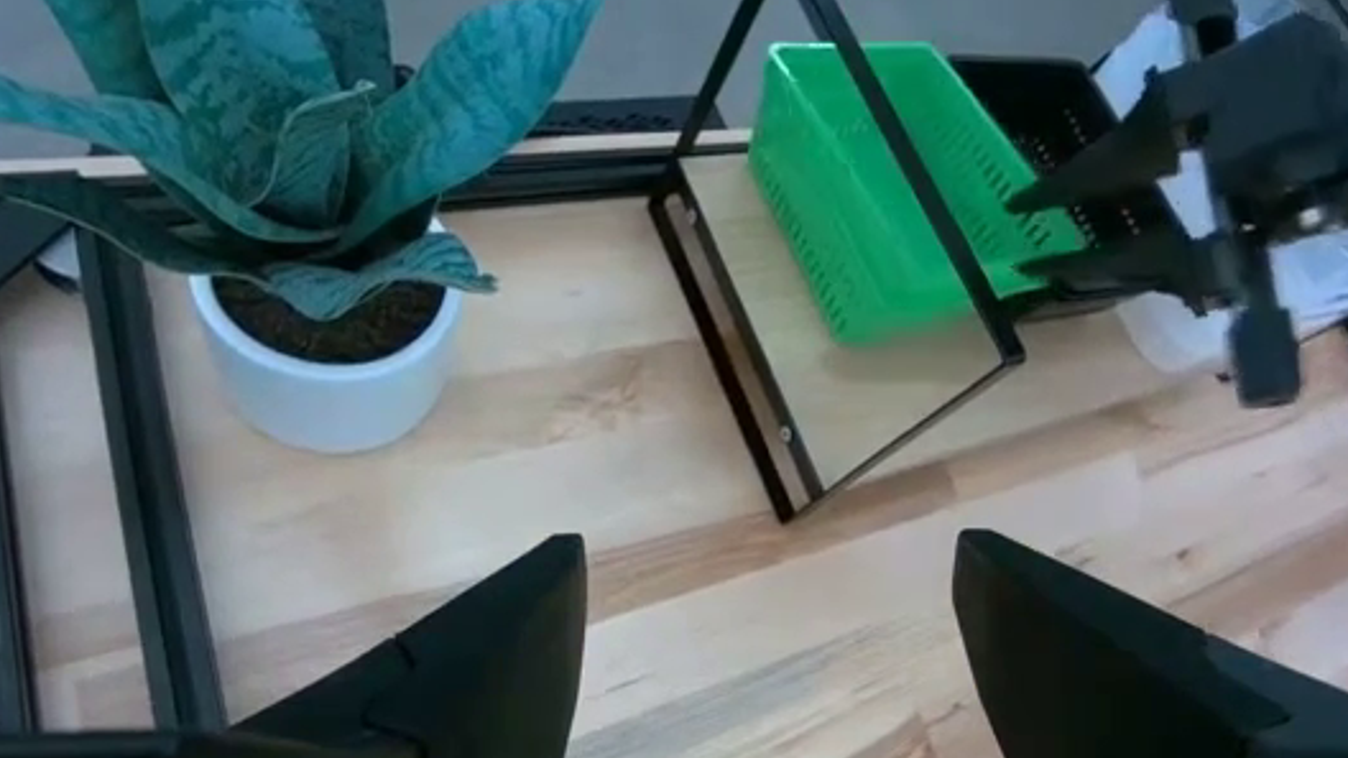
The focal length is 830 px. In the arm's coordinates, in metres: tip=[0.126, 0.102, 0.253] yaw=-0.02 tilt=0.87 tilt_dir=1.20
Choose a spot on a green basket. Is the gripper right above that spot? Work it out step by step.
Green basket: pixel (866, 243)
Spot straight below the gripper: (476, 741)
Offset right in the image ≈ 0.134 m
Offset up in the image ≈ 0.206 m
Image right, in the arm's axes = (cos(yaw), sin(yaw)) = (cos(-0.02), sin(-0.02)) = (1.000, -0.020)
Image up, in the arm's axes = (-sin(yaw), cos(yaw)) = (0.020, 1.000)
Move = offset right × image right + offset up × image up = 0.134 × (1.000, -0.020) + 0.206 × (0.020, 1.000) = (0.138, 0.203) m
New position = tip + move = (0.126, 0.102) + (0.138, 0.203) = (0.264, 0.305) m
Length of the move = √(0.138² + 0.203²) = 0.245 m
Lined up (within 0.02 m)? 0.245 ≥ 0.02, so no
